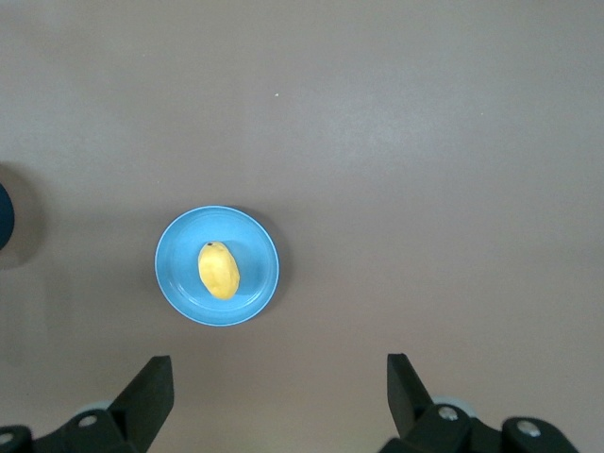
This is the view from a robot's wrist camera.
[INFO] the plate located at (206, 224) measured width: 195mm
